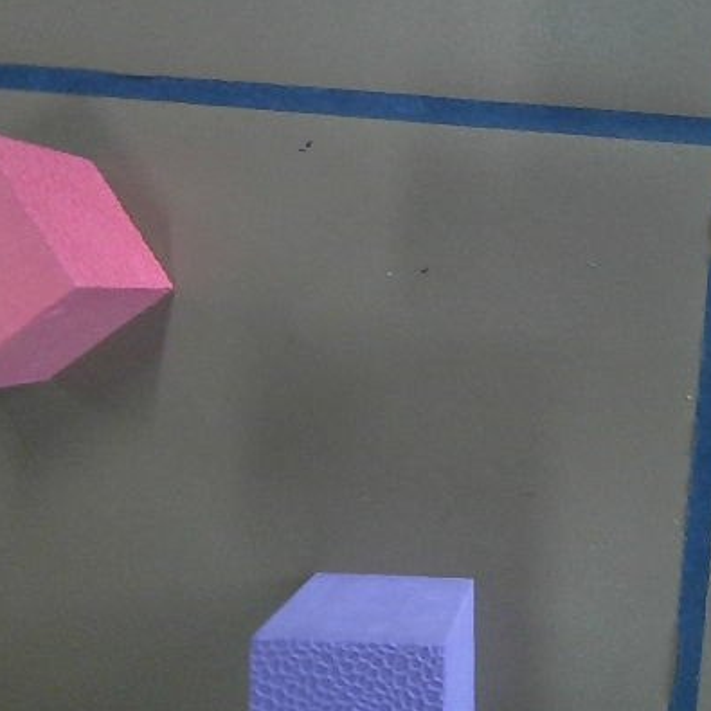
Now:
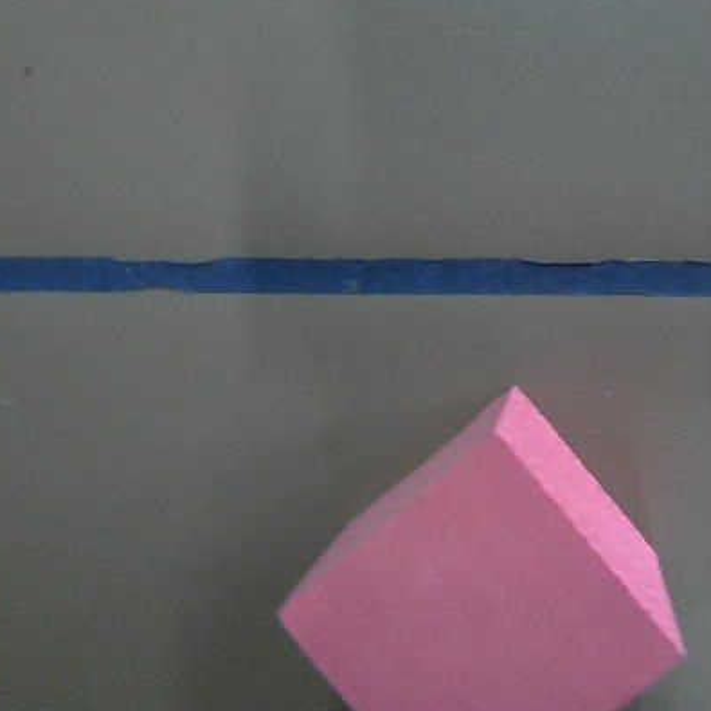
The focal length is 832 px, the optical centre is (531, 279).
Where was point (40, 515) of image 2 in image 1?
out of view
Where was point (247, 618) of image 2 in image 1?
out of view
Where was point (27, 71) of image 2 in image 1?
out of view
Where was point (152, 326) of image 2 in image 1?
out of view
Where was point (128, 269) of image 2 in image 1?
out of view
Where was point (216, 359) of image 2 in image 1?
out of view
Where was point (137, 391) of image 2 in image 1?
out of view
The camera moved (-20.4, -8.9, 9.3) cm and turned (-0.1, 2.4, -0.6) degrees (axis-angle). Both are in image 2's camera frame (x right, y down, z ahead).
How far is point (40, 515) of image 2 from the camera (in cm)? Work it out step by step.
Same point in image 1: out of view, so can't triangulate
Depth by eye ≈ 22.5 cm
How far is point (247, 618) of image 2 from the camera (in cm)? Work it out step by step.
Same point in image 1: out of view, so can't triangulate
Depth by eye ≈ 22.3 cm
